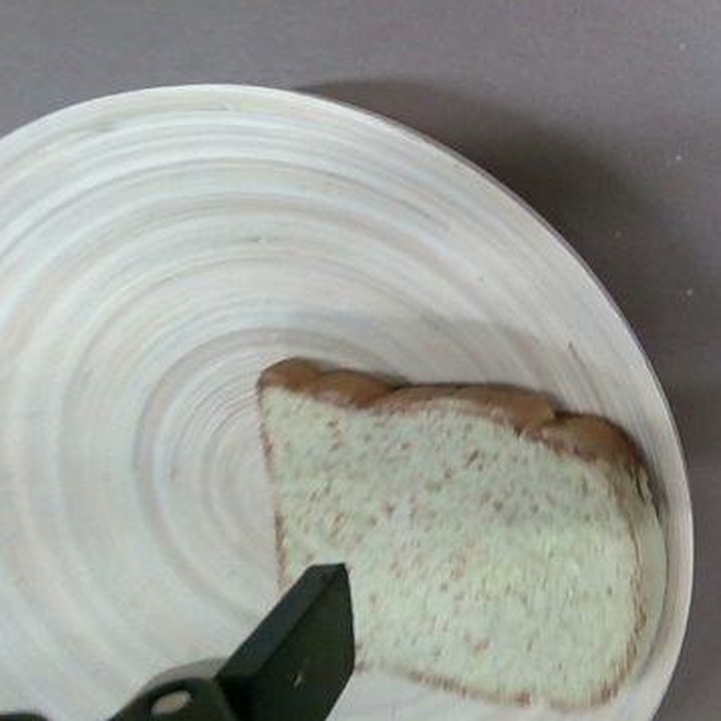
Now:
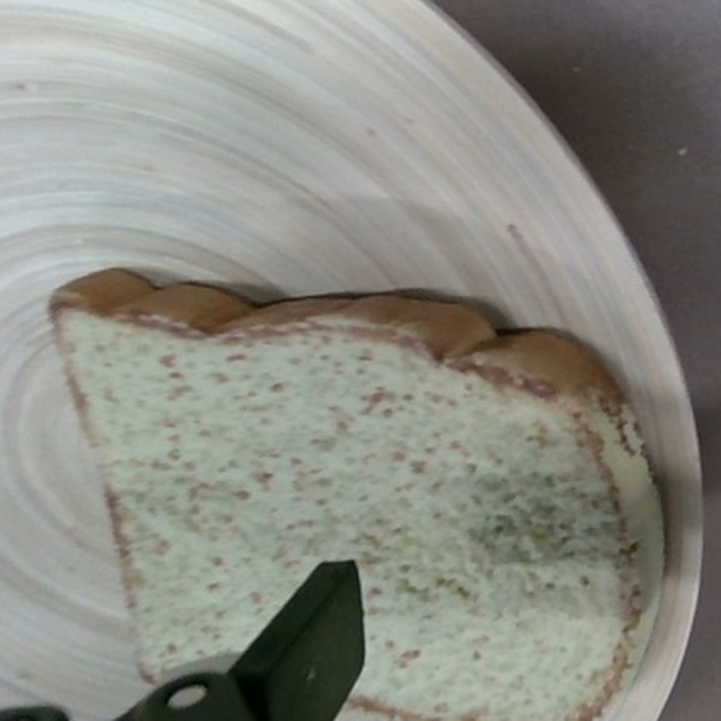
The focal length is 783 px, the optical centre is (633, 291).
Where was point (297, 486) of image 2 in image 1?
[411, 517]
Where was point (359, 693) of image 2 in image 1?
[440, 677]
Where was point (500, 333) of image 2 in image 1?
[558, 415]
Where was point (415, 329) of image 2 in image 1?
[503, 411]
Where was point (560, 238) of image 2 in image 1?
[602, 355]
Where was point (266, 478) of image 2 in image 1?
[390, 510]
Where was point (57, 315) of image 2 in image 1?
[262, 389]
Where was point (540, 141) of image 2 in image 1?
[592, 294]
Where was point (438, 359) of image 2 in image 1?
[517, 432]
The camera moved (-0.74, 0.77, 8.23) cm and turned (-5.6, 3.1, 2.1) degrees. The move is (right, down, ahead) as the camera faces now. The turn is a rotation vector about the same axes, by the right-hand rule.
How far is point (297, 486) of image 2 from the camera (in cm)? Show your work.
In image 1: (411, 517)
Lens distortion: small
Without the rotation = (411, 517) rotated by (5.6, -3.1, -2.1) degrees = (377, 448)
Disparity in x = 377 − 297 = 80 px
Pixels from centre = 377 − 633 = -256 px
Depth = (focal length × move right − pixels from centre × move ahead) ÷ disparity = (783 × (-0.74) − (-256) × 8.23) ÷ 80 = (-579.42 − (-2106.88)) ÷ 80 = 1527.46 ÷ 80 = 19.1 cm
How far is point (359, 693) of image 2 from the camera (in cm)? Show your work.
In image 1: (440, 677)
Lens distortion: small
Without the rotation = (440, 677) rotated by (5.6, -3.1, -2.1) degrees = (416, 598)
Disparity in y = 598 − 693 = -95 px
Pixels from centre = 598 − 291 = 307 px
Depth = (focal length × move down − pixels from centre × move ahead) ÷ disparity = (783 × 0.77 − 307 × 8.23) ÷ (-95) = (602.91 − 2526.61) ÷ (-95) = -1923.7 ÷ (-95) = 20.2 cm
